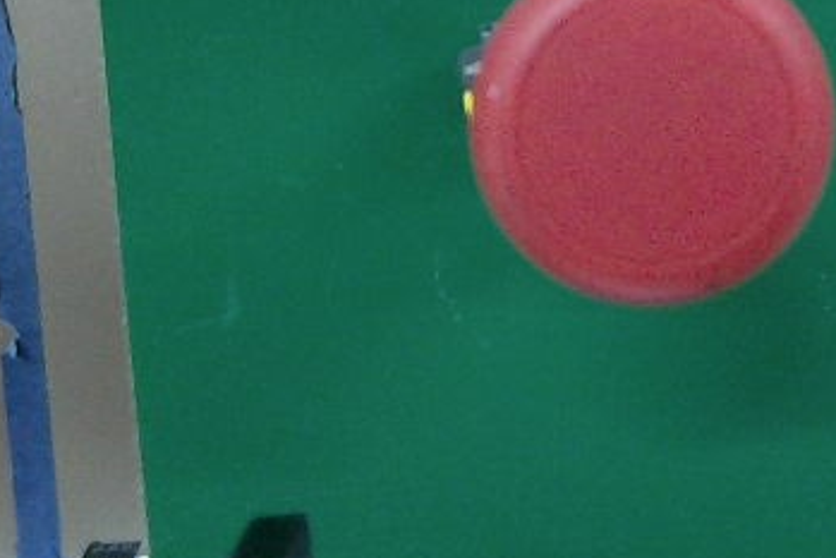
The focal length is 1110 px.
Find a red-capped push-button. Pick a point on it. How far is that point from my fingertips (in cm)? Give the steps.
Where the fingertips would meet: pixel (640, 535), depth ≈ 16.0 cm
Red-capped push-button: pixel (650, 120), depth ≈ 14.2 cm
Forward = object depth − fingertip depth = 14.2 − 16.0 = -1.8 cm
Right of the fingertips ≈ 0.0 cm
Down from the fingertips ≈ -5.9 cm
Straight-line distance = √(forward² + right² + down²) = √((-1.8)² + 0.0² + (-5.9)²) = 6.2 cm
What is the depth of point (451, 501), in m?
0.193
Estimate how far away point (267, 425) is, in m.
0.189
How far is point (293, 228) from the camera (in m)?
0.185
